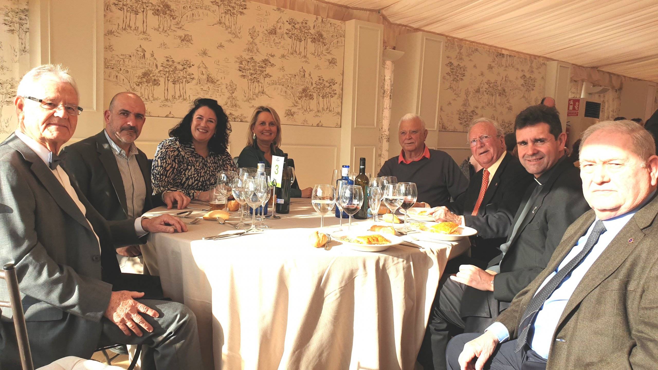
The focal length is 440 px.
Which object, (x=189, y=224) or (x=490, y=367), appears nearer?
(x=490, y=367)

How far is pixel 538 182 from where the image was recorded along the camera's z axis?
6.84ft

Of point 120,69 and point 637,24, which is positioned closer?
point 120,69

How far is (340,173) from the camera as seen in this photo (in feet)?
14.6

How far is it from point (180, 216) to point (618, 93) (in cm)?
1243

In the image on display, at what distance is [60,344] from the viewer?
1468mm

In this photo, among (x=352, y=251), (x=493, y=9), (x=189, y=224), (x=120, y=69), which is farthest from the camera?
(x=493, y=9)

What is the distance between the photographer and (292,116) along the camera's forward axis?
6016 millimetres

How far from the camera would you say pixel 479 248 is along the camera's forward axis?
2.50 metres

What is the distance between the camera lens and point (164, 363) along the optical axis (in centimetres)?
156

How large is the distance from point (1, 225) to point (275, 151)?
7.92 ft

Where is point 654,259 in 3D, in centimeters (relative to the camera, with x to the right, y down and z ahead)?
(83, 19, 113)

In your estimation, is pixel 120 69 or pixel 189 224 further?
pixel 120 69

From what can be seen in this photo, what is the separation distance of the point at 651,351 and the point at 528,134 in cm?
123

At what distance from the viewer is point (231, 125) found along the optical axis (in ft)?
17.9

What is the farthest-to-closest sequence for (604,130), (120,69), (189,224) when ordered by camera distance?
(120,69), (189,224), (604,130)

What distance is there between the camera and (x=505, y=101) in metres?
8.79

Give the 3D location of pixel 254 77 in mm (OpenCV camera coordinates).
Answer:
(-941, -1365, 5609)

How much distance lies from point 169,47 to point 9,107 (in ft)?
5.43

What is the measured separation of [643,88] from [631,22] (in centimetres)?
590

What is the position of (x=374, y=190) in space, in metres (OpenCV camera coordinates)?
(0.21, 0.02, 2.03)

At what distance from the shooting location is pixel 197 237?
177cm

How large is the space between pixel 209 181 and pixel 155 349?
1.64m
